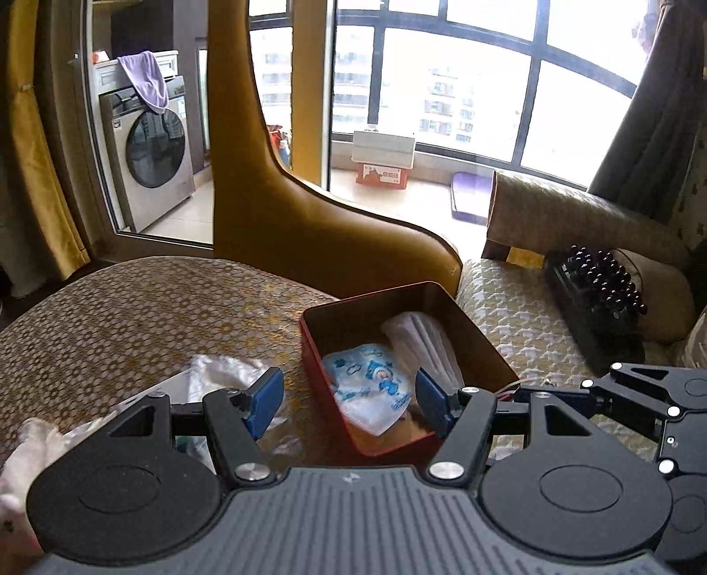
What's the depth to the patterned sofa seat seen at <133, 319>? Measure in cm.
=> approx. 40.9cm
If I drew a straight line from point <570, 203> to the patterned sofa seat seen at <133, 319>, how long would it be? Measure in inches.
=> approx. 32.9in
